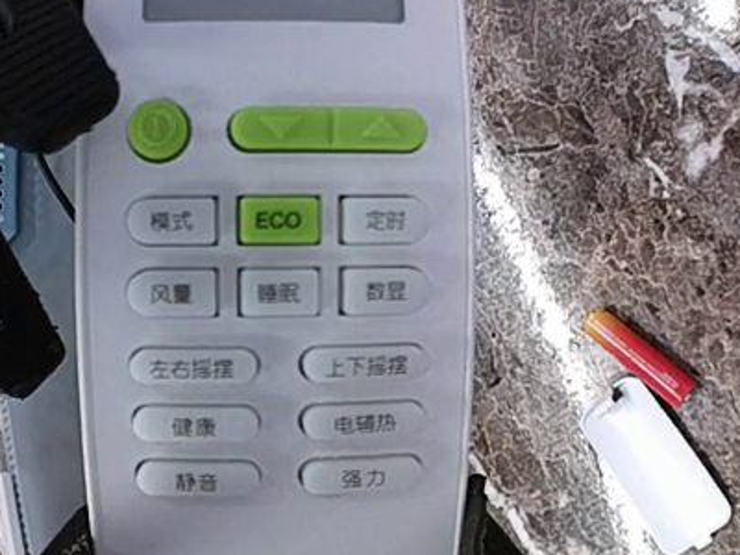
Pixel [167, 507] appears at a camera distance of 3in.
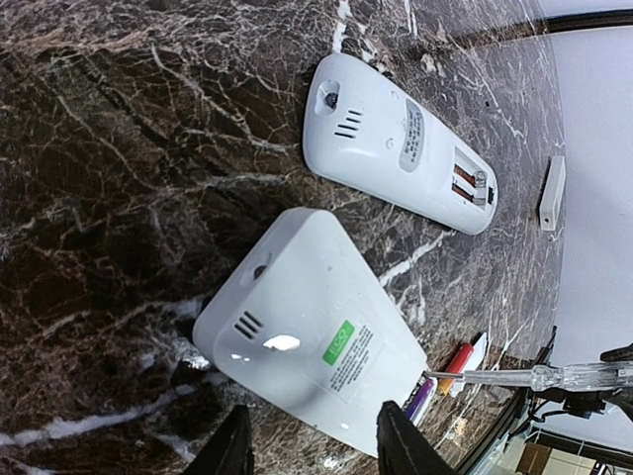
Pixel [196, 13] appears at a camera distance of 3in.
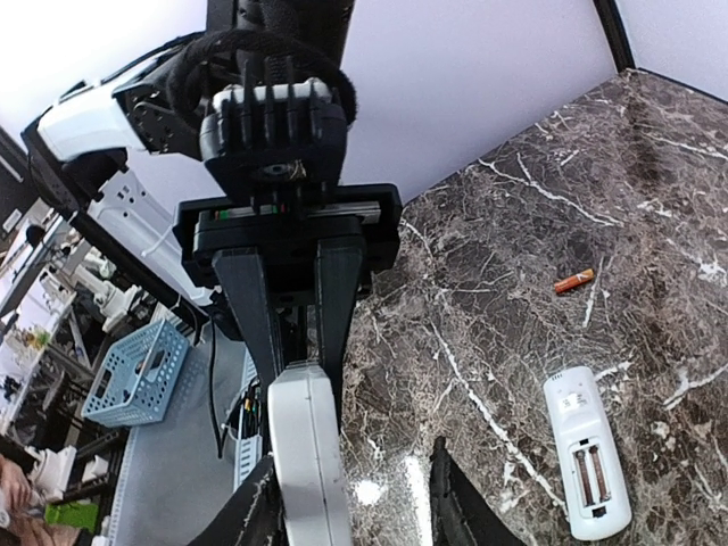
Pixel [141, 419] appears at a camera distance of 26in.
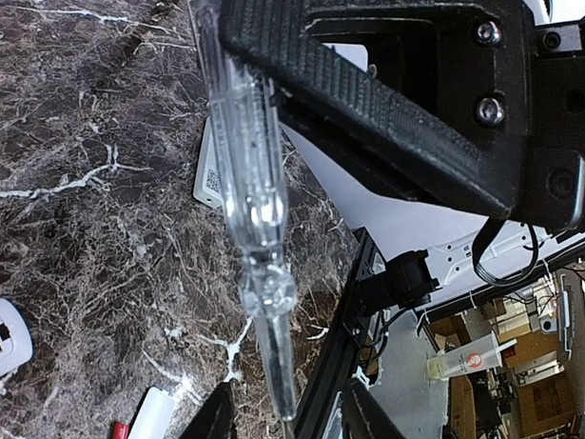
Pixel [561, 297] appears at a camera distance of 22in.
